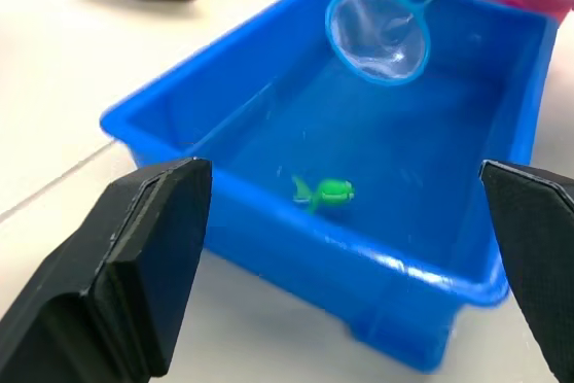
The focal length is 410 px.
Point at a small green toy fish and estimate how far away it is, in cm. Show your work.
Location: (332, 193)
Opposite edges: (295, 194), (352, 198)
Size in the image = √((352 - 295)² + (198 - 194)²) = 57 px
Physical size ≈ 3.4 cm
Distance = focal length × physical size / size in the image = 410 × 3.4 / 57 = 24.5 cm
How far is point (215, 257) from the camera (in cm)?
22.0
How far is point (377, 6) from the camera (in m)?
0.294
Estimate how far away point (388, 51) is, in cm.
29.7
